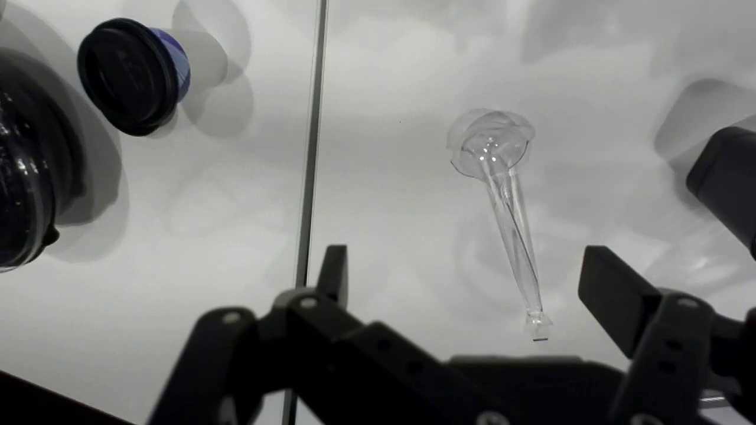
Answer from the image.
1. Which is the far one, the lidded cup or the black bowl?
The black bowl
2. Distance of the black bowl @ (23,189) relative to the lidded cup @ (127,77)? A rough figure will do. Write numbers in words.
Nineteen centimetres
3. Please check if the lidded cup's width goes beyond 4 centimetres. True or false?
True
